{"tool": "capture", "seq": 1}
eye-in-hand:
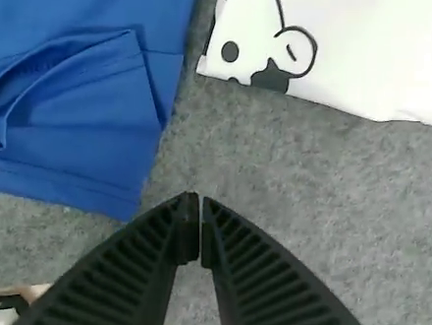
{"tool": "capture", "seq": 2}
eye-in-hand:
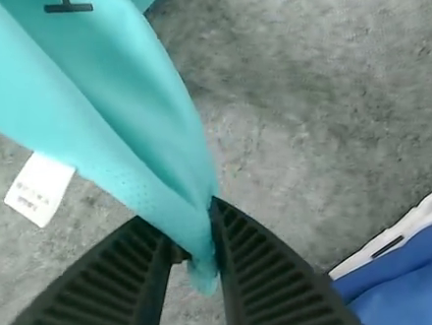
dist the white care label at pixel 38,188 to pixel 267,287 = 14.5 centimeters
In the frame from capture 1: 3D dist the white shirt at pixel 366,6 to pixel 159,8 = 11.3 centimeters
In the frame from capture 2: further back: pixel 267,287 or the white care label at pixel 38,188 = the white care label at pixel 38,188
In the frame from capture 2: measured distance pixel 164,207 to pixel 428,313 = 14.8 centimeters
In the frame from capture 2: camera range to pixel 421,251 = 20.8 centimeters
